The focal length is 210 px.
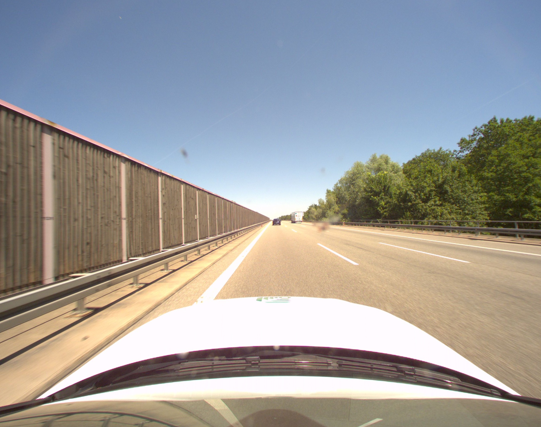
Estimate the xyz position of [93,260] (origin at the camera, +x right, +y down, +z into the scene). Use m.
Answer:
(-4.11, 1.07, 4.97)

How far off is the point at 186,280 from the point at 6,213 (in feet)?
10.4

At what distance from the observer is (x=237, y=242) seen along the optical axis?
531 inches

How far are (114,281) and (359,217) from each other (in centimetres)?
4601

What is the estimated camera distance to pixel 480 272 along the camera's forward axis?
19.1 ft

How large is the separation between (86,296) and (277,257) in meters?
6.24

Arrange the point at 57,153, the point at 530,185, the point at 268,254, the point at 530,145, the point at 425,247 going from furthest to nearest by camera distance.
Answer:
1. the point at 530,145
2. the point at 530,185
3. the point at 425,247
4. the point at 268,254
5. the point at 57,153

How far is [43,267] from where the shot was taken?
3.90 m

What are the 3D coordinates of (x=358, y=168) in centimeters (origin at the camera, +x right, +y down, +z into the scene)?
(1812, -901, 4409)

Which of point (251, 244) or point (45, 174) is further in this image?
point (251, 244)

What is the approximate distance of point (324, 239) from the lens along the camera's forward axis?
15.9 m

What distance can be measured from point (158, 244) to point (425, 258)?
9.92 m

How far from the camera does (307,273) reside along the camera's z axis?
6.02m

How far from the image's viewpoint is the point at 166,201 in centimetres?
850

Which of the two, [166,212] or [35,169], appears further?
[166,212]

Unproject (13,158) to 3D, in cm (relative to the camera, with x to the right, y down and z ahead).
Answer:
(-417, -87, 349)

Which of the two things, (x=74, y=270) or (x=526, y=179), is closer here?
(x=74, y=270)

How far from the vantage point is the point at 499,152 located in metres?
28.4

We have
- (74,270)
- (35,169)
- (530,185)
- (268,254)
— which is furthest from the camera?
(530,185)

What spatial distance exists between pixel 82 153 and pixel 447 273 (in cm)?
952

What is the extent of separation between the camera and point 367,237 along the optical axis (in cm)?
1758

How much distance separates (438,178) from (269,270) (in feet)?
100

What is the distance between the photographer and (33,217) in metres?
3.78
